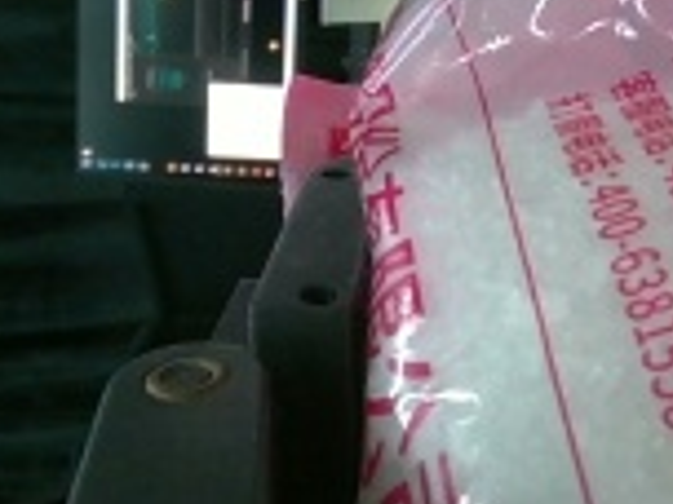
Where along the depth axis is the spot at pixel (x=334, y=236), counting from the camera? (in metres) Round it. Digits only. 0.10
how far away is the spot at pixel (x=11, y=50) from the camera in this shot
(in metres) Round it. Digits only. 2.29
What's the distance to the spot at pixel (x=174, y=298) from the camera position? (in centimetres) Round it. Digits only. 203
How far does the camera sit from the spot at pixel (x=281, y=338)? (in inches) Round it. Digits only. 3
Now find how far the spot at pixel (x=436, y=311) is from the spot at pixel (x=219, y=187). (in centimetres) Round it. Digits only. 189
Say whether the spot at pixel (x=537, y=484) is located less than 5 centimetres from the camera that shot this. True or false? False.
